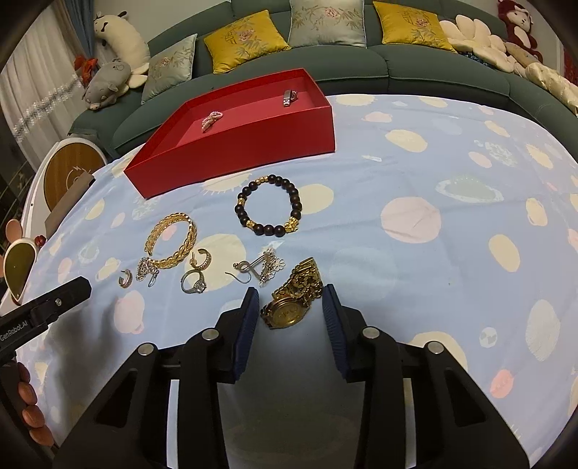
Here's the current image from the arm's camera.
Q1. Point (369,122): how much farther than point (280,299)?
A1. ~4.4 inches

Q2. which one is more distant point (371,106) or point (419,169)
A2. Point (371,106)

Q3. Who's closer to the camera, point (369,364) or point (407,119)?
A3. Point (369,364)

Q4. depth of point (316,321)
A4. ~4.6 inches

